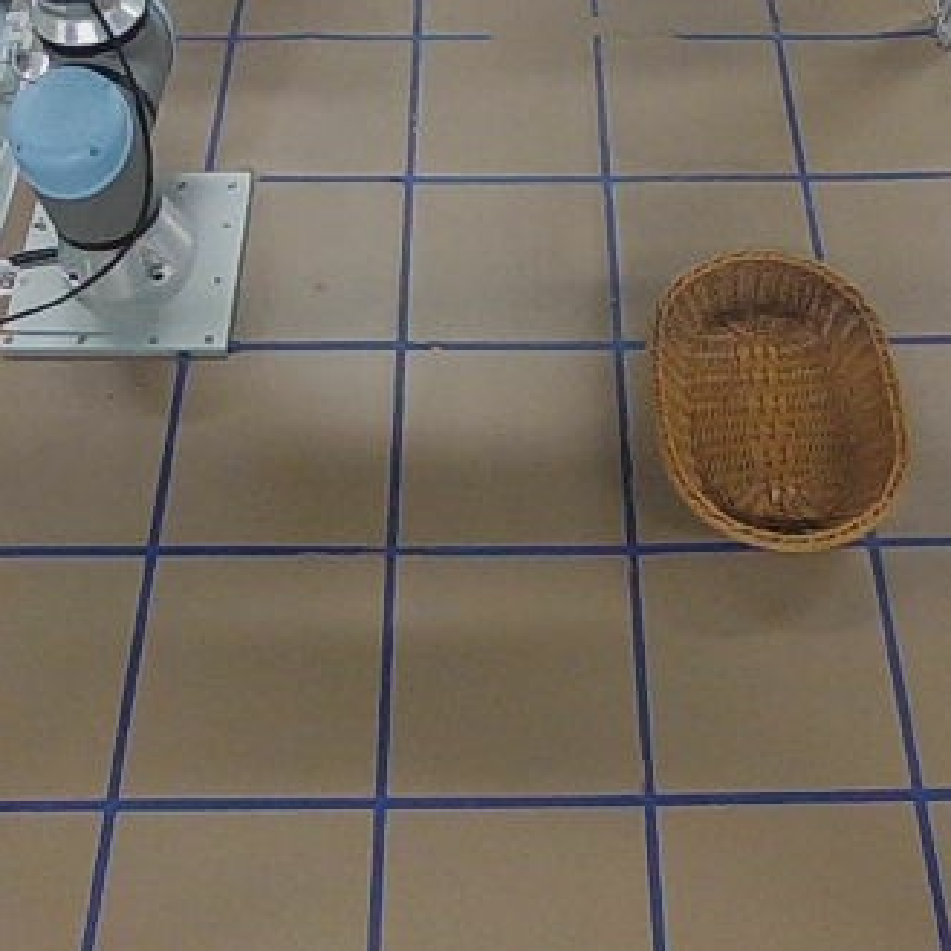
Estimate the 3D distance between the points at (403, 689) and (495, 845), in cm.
16.2
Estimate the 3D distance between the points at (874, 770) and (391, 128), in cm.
91.3
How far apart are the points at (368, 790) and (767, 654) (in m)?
0.391
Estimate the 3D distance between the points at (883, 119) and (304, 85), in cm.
74.1
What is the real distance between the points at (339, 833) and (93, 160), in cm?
66.9
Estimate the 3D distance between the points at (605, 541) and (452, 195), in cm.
48.0
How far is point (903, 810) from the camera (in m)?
0.939
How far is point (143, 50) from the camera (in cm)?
110.2
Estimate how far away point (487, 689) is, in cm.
99.5
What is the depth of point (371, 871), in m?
0.917
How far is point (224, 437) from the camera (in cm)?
112.8
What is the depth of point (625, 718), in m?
0.979
